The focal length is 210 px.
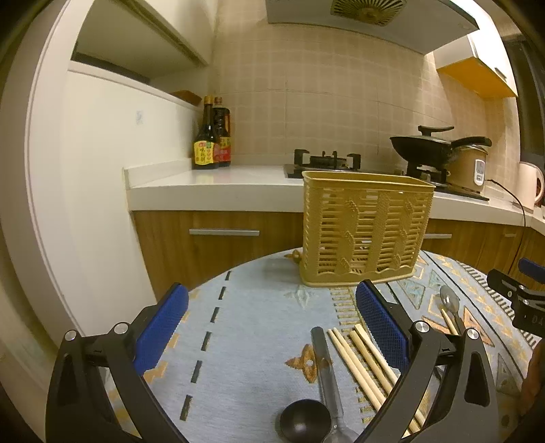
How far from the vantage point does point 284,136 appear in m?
0.876

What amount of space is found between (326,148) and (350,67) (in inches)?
17.64

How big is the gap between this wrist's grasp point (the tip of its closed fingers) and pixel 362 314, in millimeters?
60

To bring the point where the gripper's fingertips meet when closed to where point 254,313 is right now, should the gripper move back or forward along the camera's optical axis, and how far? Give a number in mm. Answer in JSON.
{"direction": "forward", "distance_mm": 100}

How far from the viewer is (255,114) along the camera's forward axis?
844 millimetres

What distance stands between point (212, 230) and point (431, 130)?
86.4cm

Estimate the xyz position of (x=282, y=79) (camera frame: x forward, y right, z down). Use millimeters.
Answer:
(782, 44, -663)

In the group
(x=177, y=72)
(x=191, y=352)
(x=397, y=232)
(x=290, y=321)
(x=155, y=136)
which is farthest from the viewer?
(x=177, y=72)

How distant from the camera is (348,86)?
0.776 metres

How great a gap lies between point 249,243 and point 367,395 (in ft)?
1.105

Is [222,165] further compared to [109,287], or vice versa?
[222,165]

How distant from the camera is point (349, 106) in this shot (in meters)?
0.812

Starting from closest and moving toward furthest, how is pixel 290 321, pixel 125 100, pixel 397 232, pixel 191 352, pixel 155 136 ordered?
pixel 191 352 → pixel 290 321 → pixel 397 232 → pixel 125 100 → pixel 155 136

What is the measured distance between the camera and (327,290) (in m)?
0.267

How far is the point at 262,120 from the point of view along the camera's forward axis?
2.802ft

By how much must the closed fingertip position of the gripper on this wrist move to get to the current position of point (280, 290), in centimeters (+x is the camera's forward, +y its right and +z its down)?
(14.1, 1.1, 5.1)

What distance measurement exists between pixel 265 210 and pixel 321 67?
837 millimetres

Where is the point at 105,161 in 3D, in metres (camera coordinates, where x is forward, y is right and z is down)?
(0.292, -0.320, -0.124)

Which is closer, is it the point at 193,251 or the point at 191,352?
the point at 191,352

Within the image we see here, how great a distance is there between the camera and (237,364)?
0.537 feet

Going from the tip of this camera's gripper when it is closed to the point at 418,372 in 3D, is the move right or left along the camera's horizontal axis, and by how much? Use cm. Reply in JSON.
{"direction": "right", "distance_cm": 4.4}

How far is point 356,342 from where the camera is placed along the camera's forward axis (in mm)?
178

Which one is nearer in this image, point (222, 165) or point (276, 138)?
point (222, 165)

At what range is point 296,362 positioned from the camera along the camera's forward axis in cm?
16.5

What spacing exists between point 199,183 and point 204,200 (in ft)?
0.116

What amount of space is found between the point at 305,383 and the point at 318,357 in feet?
0.104

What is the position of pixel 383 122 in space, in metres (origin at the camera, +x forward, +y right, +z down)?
(0.825, 0.535, -0.504)
